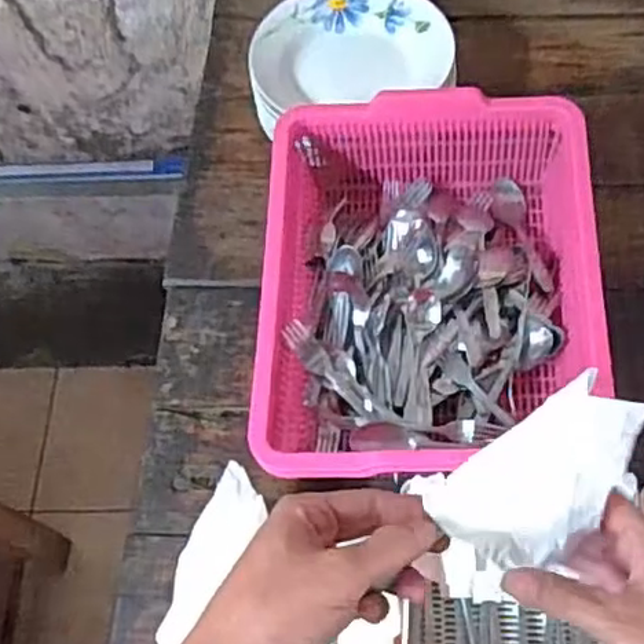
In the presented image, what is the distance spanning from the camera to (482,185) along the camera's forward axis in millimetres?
875

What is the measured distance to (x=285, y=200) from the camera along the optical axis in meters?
0.812

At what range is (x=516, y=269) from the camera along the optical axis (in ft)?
2.614

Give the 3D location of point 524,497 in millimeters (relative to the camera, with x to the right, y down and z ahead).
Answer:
(112, 97, 435)

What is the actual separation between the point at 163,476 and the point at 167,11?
825 millimetres

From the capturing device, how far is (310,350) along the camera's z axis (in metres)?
0.766

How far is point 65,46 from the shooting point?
1411 mm

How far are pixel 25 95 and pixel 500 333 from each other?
3.598 feet

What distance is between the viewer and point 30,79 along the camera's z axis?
1495 millimetres

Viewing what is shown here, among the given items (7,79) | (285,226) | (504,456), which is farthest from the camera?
(7,79)

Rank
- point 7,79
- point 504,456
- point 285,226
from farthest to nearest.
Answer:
point 7,79 > point 285,226 > point 504,456

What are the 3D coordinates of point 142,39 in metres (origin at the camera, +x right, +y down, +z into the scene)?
(-0.287, -0.459, 1.410)

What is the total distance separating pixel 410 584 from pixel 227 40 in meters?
0.833

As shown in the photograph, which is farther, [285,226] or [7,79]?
[7,79]

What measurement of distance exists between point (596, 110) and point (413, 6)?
24.2 cm

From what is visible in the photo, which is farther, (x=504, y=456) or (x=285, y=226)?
(x=285, y=226)

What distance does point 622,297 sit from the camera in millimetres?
818

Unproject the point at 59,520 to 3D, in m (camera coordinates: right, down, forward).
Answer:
(-0.494, 0.383, 1.597)

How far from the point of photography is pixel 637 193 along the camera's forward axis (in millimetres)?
881

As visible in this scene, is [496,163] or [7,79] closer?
[496,163]

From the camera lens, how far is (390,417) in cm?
77.4

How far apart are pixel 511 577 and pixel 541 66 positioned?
72.4 cm

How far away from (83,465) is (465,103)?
3.721 ft
